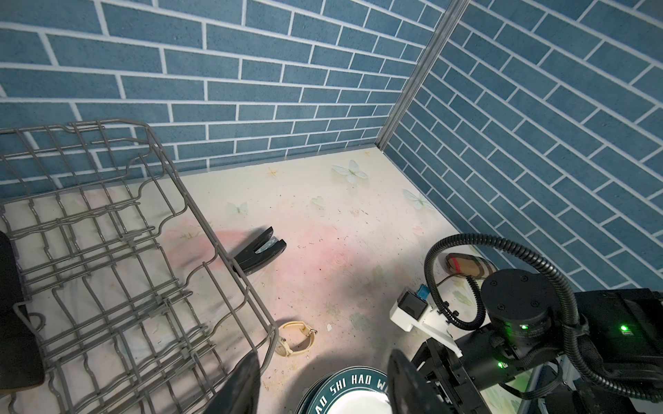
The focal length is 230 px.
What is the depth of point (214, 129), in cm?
49.6
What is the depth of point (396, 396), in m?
0.09
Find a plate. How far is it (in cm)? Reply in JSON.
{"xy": [353, 393], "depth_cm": 32.4}
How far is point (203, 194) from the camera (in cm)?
46.7
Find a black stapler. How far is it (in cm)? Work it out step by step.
Location: (254, 257)
Opposite edges: (251, 241), (268, 262)
Size in pixels = sqrt((268 - 251)^2 + (262 - 241)^2) = 27 px
Actual size ≈ 4.6 cm
Depth = focal length * actual size / size in pixels = 230 * 4.6 / 27 = 39.2 cm
